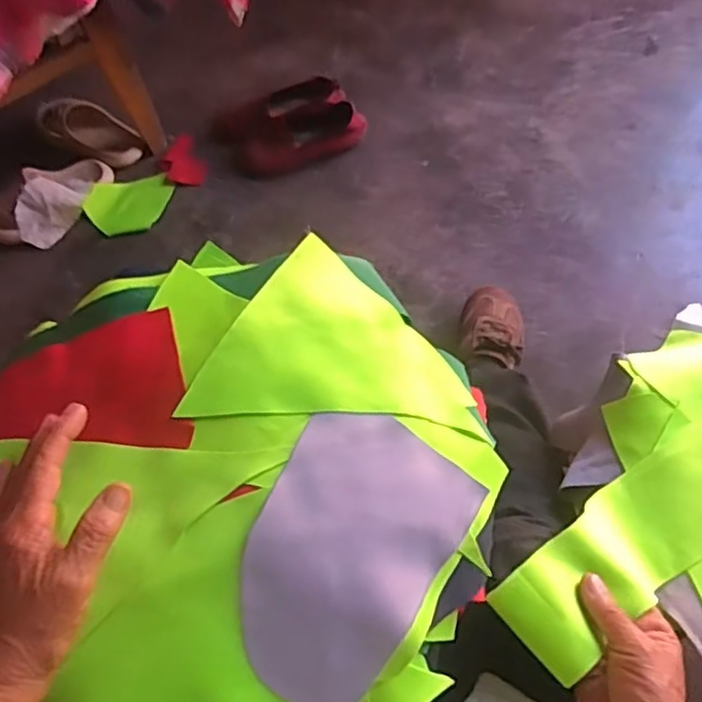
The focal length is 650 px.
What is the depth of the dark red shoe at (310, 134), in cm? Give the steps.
Edge pixels: (237, 162), (364, 116)
Physical size across the line of sight ≈ 23.8 cm
Size in the image = √((364 − 237)² + (162 − 116)²) = 135 px
Distance from the camera = focal length × physical size ÷ size in the image = 650 × 23.8 ÷ 135 = 114.6 cm
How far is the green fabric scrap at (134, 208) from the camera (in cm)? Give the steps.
Edge pixels: (82, 206), (174, 191)
Physical size across the line of sight ≈ 16.6 cm
Size in the image = √((174 − 82)² + (206 − 191)²) = 93 px
Distance from the camera = focal length × physical size ÷ size in the image = 650 × 16.6 ÷ 93 = 116.0 cm
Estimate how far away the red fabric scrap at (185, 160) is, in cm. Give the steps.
Edge pixels: (183, 133), (183, 186)
Physical size across the line of sight ≈ 9.4 cm
Size in the image = 186 − 133 = 53 px
Distance from the camera = focal length × physical size ÷ size in the image = 650 × 9.4 ÷ 53 = 115.3 cm
